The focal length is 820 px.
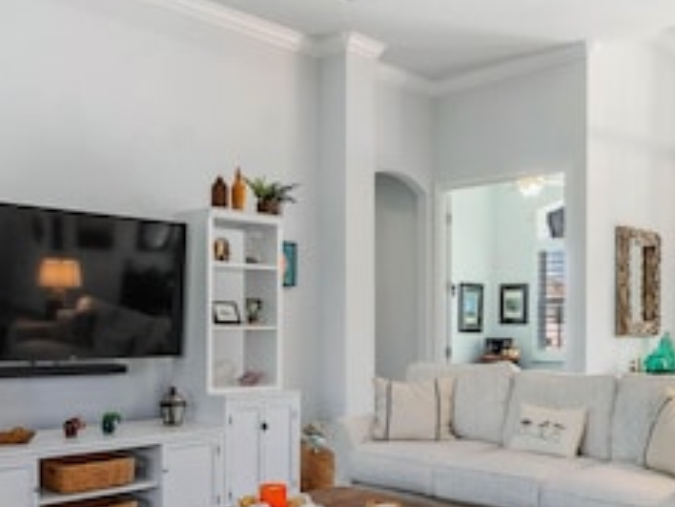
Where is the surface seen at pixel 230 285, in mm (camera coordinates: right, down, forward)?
(-708, 228, 5417)

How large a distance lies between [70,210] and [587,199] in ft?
12.0

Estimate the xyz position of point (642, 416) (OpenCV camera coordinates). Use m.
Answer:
(1.42, 0.77, 3.77)

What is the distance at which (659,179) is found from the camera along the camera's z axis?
278 inches

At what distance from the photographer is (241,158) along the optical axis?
5.79 meters

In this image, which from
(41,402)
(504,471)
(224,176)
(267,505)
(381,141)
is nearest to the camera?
(267,505)

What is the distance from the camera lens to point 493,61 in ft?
21.9

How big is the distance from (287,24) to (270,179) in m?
1.07

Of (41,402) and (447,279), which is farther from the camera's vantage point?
(447,279)

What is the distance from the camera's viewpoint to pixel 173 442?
177 inches

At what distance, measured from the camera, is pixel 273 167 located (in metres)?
5.97

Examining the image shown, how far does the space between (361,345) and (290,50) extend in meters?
2.21

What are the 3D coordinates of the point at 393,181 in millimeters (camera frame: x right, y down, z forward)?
(512, -623, 7694)

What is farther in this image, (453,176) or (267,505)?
(453,176)

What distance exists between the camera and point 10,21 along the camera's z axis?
184 inches

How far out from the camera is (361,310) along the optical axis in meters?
6.07

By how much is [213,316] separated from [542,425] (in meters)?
2.11

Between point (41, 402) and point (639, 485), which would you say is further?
point (41, 402)

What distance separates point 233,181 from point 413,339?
2.49 meters

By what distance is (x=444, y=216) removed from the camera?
7088 mm

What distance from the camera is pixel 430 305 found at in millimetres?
7006

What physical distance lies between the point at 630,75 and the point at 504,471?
165 inches

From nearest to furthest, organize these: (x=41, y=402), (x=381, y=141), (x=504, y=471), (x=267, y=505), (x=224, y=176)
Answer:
(x=267, y=505) → (x=504, y=471) → (x=41, y=402) → (x=224, y=176) → (x=381, y=141)
